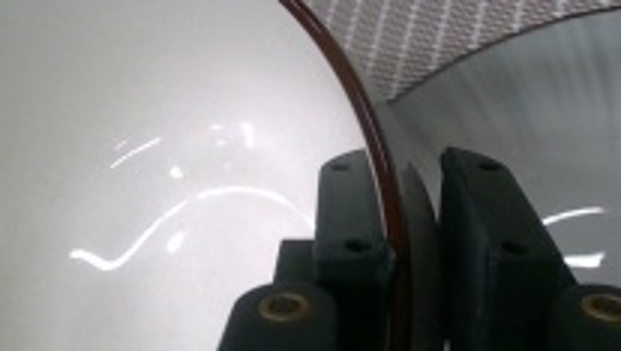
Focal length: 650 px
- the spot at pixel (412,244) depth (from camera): 8.9cm
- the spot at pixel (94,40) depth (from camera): 17.4cm
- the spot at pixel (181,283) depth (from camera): 19.1cm
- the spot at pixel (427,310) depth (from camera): 8.9cm
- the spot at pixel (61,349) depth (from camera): 19.5cm
